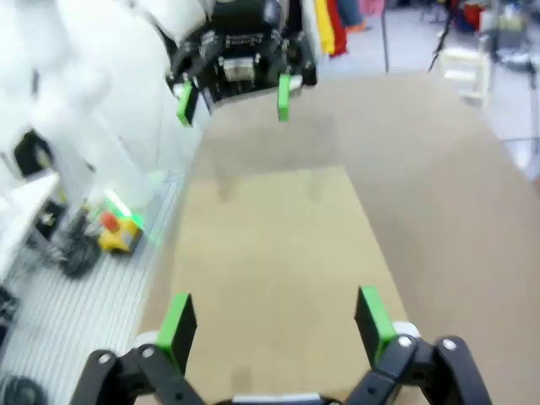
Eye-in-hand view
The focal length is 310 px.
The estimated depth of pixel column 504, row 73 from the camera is 245.4 cm.
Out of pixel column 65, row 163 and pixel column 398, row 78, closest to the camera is pixel column 398, row 78.
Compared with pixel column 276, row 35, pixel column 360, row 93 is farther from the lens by 37.1 cm.
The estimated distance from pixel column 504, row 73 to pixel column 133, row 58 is 356.6 cm.
